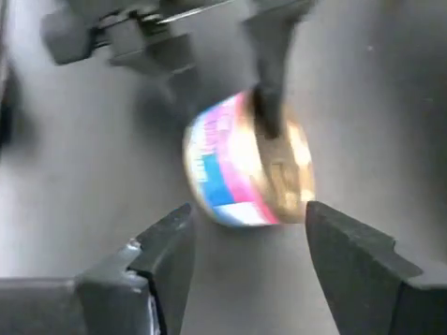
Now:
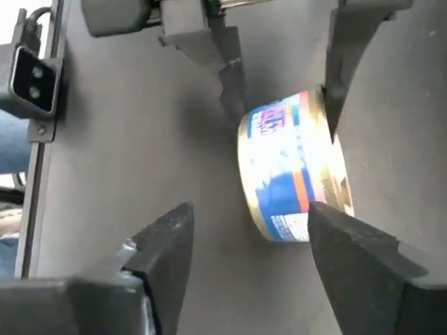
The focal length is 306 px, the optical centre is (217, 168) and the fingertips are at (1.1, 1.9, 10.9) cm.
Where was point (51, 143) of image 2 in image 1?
out of view
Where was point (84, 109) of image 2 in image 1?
[33, 130]
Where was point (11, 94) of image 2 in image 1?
out of view
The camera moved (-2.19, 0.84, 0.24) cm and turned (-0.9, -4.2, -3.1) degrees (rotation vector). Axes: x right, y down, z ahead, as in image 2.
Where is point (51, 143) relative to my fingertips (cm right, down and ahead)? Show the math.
Match in image 1: out of view, so can't triangulate
Estimated depth ≈ 25.8 cm
Right of the camera = (x - centre x) · depth / focal length = (51 - 217) · 25.8 / 306 = -14.0 cm
Down from the camera = (y - centre y) · depth / focal length = (143 - 168) · 25.8 / 306 = -2.1 cm
Offset = (right, down, depth) - fingertips = (-14.0, -2.1, 25.8) - (1.1, 1.9, 10.9) = (-15.1, -4.0, 14.9) cm
Would the fingertips close on that exact spot? no
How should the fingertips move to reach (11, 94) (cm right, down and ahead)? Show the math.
Match in image 1: out of view, so can't triangulate
Estimated depth ≈ 21.1 cm
Right of the camera ≈ -14.4 cm
Down from the camera ≈ -5.1 cm
Offset = (right, down, depth) - fingertips = (-14.4, -5.1, 21.1) - (1.1, 1.9, 10.9) = (-15.5, -7.0, 10.2) cm
Would the fingertips close on that exact spot? no
